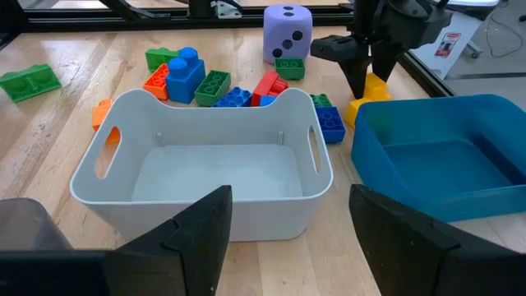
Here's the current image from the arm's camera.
Prompt: relative to the blue brick located at (185, 77), is the purple die down or up in the photo
Response: Up

Prompt: Would the gripper be moving away from the long green brick located at (159, 56) if it shifted to the right?
Response: Yes

Prompt: Which sideways direction should the gripper take to stay clear of the blue brick located at (185, 77)?
Response: Right

Prompt: For the blue brick located at (185, 77), the stationary target, which direction must the purple die be moved horizontally in the image?
Response: Left

